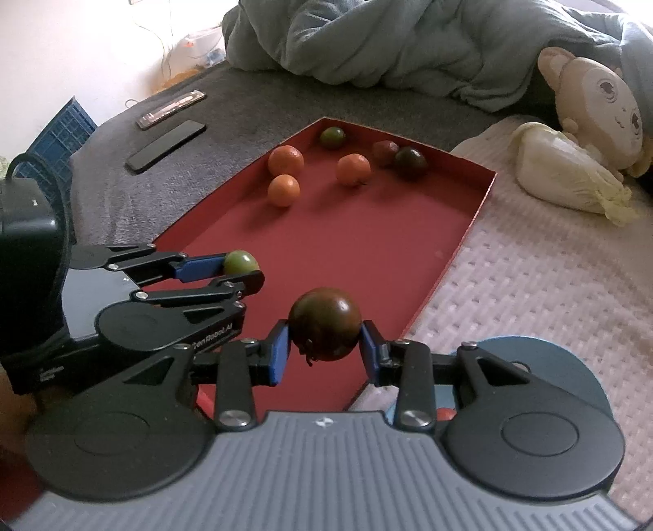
Q: Toward which side of the frame must the blue disc at column 543, row 360 be moved to get to the larger dark brown-purple tomato at column 325, row 324? Select left or right.
A. left B. right
A: A.
Q: is the larger dark brown-purple tomato at column 325, row 324 more than 3 inches across
A. No B. Yes
A: A.
